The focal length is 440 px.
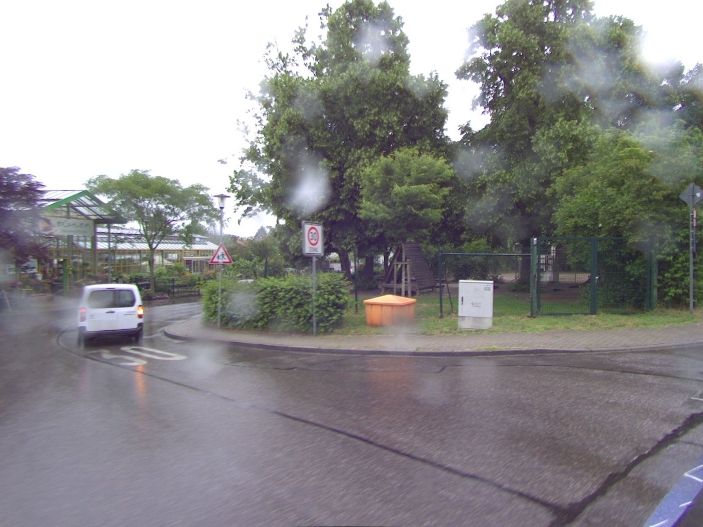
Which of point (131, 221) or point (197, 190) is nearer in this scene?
point (197, 190)

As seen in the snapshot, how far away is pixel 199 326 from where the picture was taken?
53.8 ft

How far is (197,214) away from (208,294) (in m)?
13.7

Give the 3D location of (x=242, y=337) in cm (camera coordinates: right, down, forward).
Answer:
(-321, 209, 1283)

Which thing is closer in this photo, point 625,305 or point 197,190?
point 625,305

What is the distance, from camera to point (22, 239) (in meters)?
19.1

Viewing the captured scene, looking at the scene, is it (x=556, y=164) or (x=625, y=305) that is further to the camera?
(x=556, y=164)

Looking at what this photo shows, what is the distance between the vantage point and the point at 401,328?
11255mm

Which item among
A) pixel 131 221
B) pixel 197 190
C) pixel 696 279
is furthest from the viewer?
pixel 131 221

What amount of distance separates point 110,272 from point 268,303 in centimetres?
2560

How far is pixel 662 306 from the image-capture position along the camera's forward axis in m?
11.6

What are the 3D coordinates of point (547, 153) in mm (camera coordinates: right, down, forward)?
(7225, -3887, 16122)

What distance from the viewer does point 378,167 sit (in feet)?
47.0

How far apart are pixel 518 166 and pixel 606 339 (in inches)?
416

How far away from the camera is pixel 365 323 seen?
1218 centimetres

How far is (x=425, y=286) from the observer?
1920 centimetres

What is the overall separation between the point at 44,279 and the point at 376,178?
2771cm

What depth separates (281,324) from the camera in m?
13.6

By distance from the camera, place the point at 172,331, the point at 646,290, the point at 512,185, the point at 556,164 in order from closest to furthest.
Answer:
the point at 646,290 → the point at 172,331 → the point at 556,164 → the point at 512,185

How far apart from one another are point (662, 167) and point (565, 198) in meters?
4.23

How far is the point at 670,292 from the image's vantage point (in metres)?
11.7

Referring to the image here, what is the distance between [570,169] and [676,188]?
352 centimetres

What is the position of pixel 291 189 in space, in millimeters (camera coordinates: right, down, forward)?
(-2892, -3374, 20701)
